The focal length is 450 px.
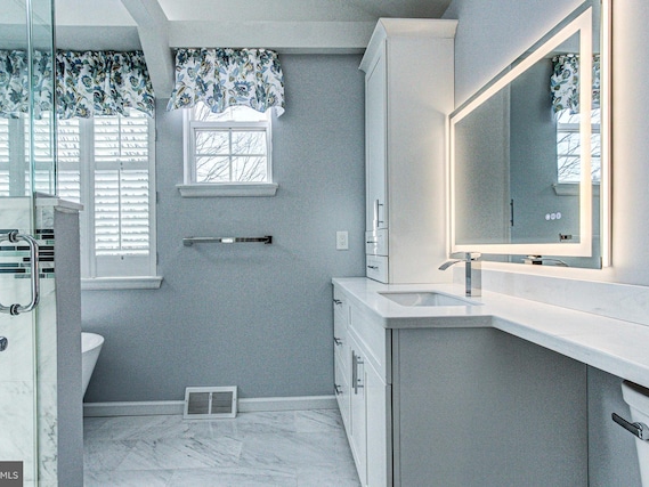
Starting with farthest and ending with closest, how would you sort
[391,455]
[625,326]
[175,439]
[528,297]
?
[175,439] → [528,297] → [391,455] → [625,326]

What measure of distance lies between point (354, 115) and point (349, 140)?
0.53ft

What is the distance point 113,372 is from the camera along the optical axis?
8.97ft

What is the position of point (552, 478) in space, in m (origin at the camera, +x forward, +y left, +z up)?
(1.39, -0.69, -0.72)

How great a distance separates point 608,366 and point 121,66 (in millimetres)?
2837

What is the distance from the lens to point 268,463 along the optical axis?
217cm

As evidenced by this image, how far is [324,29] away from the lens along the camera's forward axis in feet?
8.86

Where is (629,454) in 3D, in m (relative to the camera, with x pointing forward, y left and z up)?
(1.22, -0.81, -0.56)

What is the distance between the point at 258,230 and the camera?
2796 millimetres

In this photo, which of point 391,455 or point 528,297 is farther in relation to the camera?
point 528,297

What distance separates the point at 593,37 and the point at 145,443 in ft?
8.65

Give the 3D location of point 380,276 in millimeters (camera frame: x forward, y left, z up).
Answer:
(2493, -309, -184)

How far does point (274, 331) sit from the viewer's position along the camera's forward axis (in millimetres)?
2817

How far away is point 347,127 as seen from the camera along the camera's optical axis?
284 centimetres

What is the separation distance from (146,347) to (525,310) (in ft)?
7.34

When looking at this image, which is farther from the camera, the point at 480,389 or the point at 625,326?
the point at 480,389

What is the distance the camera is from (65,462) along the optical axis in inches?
62.3

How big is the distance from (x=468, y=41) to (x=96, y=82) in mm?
2131

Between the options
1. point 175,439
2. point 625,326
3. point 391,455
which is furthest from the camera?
point 175,439

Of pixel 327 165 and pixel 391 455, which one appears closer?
pixel 391 455

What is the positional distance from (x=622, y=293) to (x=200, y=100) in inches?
91.8

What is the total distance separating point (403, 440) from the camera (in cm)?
137

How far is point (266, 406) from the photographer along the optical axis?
280 centimetres
